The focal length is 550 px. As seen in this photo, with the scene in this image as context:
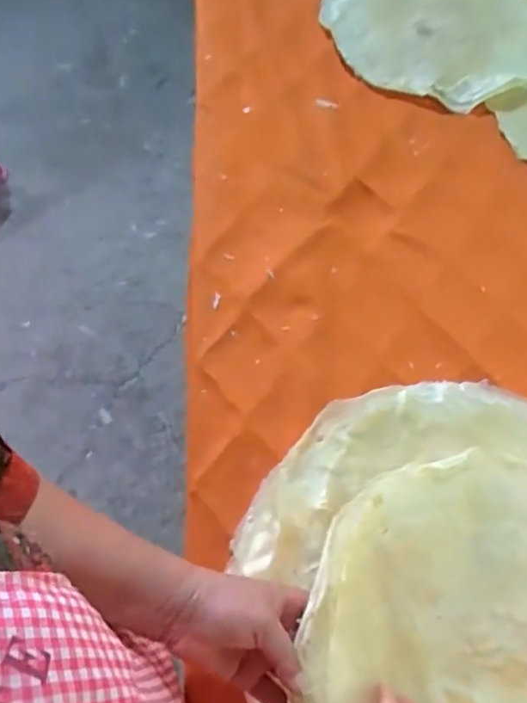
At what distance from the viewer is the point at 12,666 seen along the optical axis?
21.7 cm

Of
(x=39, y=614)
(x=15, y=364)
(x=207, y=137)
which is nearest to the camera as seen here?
(x=39, y=614)

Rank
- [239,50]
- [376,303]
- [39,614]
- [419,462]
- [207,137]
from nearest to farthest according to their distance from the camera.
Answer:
1. [39,614]
2. [419,462]
3. [376,303]
4. [207,137]
5. [239,50]

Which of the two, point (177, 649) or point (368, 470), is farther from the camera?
point (368, 470)

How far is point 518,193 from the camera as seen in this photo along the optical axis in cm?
76.6

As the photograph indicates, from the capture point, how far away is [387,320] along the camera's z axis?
653 millimetres

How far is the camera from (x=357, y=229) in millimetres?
705

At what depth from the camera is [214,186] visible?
2.365 feet

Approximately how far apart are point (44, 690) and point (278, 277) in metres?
0.497

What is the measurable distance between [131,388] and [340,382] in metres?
0.940

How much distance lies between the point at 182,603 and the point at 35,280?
1.392m

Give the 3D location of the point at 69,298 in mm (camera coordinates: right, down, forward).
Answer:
(-564, -155, 1556)

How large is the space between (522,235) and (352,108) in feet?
1.005

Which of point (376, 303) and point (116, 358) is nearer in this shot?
point (376, 303)

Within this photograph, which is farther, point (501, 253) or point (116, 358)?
point (116, 358)

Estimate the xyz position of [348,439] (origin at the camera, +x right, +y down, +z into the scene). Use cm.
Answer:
(8.5, 8.8, 55.6)

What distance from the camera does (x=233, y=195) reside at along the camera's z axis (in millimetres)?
715

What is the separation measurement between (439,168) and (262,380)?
413 mm

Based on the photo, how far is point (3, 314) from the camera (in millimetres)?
1532

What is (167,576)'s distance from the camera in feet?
1.320

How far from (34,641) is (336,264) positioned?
0.532 metres

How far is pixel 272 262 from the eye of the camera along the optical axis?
2.182 feet

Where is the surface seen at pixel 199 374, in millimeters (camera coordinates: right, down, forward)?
(-71, 25, 597)
